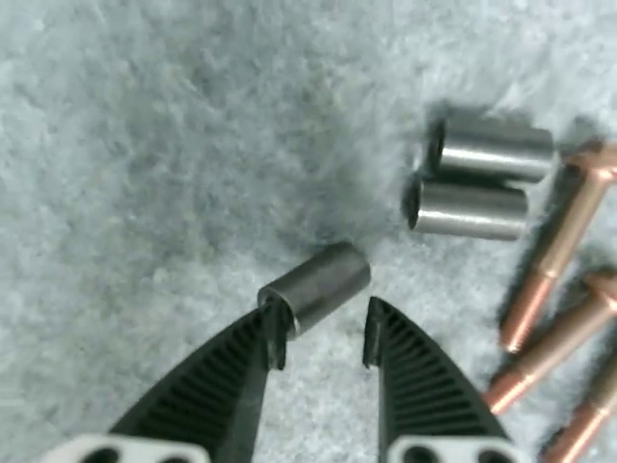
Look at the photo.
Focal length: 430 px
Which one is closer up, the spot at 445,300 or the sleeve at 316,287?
Comparing the spot at 445,300 with the sleeve at 316,287, the nearer to the camera is the sleeve at 316,287.
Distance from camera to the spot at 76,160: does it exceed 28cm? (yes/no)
No
